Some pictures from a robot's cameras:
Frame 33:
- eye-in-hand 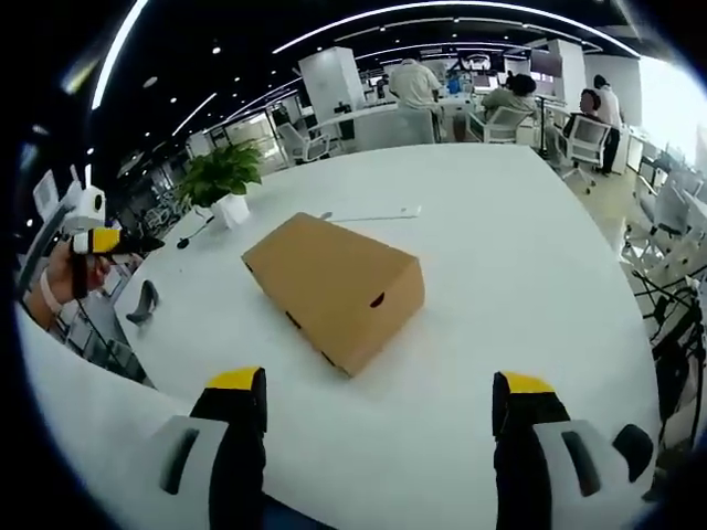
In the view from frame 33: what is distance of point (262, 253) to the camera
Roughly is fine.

39 cm

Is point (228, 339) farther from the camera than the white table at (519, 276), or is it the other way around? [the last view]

point (228, 339)

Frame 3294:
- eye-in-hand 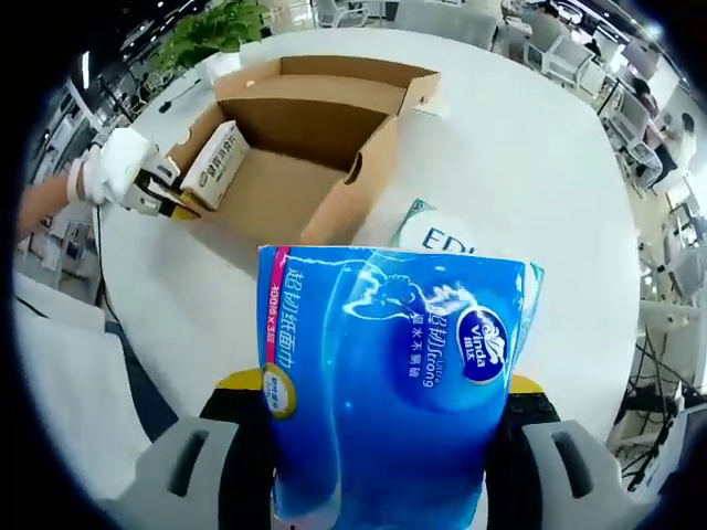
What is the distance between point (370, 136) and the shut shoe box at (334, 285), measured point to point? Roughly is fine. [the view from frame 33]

123 cm

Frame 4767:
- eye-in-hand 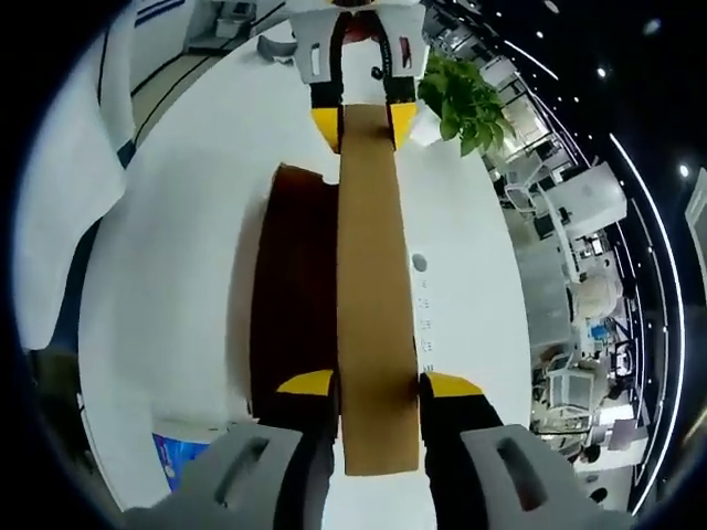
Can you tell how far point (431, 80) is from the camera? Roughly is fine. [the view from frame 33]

198 cm

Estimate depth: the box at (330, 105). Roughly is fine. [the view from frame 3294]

20 cm

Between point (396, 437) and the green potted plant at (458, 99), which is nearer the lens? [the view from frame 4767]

point (396, 437)

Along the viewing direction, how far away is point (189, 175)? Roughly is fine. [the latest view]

27 cm

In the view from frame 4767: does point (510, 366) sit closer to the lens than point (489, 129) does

no

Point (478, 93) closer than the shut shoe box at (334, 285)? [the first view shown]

no

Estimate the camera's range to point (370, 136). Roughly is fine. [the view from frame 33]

121 cm

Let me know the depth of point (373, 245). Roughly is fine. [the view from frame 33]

32 cm

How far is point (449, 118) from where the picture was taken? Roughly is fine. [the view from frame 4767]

49 cm

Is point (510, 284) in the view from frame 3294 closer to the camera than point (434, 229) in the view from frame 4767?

yes

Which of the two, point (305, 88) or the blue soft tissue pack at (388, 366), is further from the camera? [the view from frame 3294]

point (305, 88)

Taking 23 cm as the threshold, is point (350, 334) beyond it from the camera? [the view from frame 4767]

no

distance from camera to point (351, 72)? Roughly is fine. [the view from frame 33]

385 cm

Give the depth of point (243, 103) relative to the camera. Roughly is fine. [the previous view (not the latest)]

22 cm

